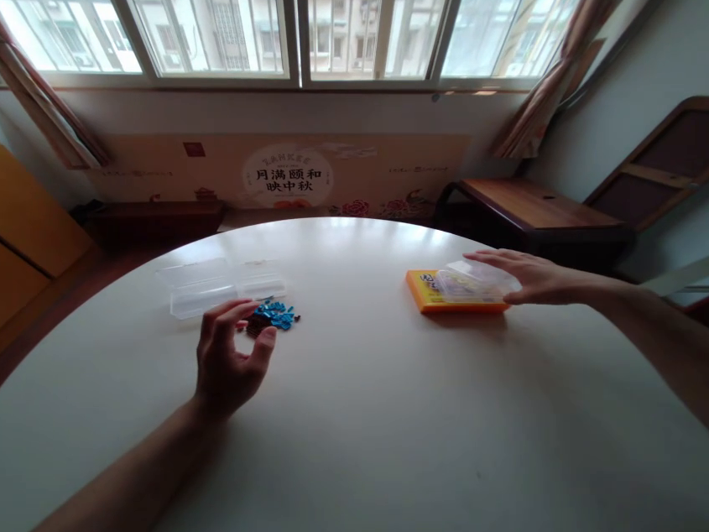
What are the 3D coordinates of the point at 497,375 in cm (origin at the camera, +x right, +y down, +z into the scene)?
(16.9, 17.3, 34.6)

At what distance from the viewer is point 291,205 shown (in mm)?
1914

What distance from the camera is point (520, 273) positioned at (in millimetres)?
356

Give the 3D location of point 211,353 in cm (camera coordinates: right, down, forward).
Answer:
(-13.2, 10.8, 23.8)

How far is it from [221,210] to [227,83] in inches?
37.35

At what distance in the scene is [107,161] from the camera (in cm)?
138.0

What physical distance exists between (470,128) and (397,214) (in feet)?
2.704

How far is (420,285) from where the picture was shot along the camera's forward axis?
0.433 meters

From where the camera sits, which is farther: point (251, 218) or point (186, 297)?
point (251, 218)

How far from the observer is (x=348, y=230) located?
233.4 cm

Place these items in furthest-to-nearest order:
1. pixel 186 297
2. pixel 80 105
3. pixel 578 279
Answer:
pixel 80 105 → pixel 186 297 → pixel 578 279

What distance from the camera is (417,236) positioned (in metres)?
2.735

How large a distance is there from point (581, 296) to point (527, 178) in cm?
189.4

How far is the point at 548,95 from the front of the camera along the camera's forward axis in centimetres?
149.2

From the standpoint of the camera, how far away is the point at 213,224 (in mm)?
1809

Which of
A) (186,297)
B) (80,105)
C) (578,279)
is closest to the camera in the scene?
(578,279)

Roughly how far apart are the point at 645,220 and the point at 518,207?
443 millimetres

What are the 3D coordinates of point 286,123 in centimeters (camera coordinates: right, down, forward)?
(-39.0, -107.6, 146.2)

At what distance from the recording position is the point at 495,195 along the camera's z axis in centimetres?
155.3

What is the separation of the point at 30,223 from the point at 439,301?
1.596 m

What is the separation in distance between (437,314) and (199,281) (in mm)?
381

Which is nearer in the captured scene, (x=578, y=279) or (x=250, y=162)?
(x=578, y=279)

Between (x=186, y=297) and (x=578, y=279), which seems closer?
(x=578, y=279)
